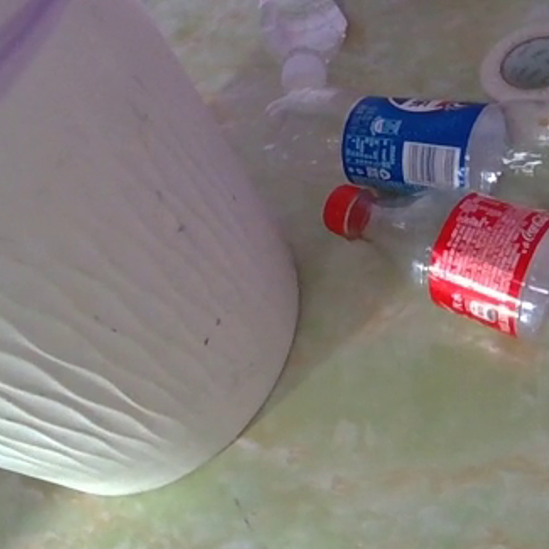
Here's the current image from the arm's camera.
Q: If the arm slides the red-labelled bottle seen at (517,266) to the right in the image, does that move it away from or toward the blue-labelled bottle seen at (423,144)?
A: away from
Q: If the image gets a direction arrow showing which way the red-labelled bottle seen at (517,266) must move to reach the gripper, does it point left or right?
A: left
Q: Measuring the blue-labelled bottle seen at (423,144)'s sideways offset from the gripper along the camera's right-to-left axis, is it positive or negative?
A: negative
